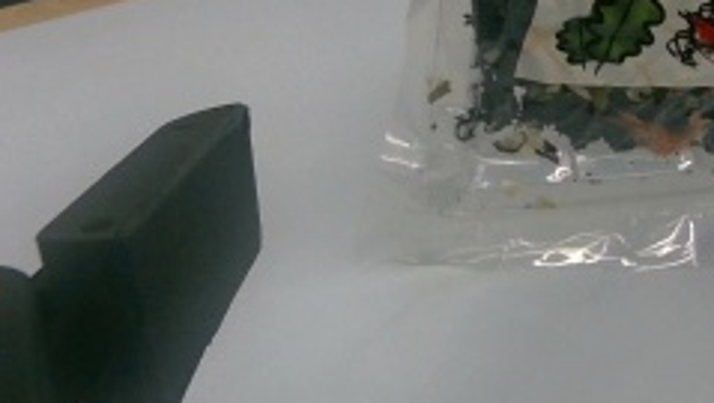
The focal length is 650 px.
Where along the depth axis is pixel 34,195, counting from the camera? 284 millimetres.
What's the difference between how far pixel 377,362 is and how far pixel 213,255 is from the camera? Estimated 127 millimetres.
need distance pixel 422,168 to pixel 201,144 Roughly 201 millimetres in a straight line.
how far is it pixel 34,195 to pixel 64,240 roughly 234 millimetres
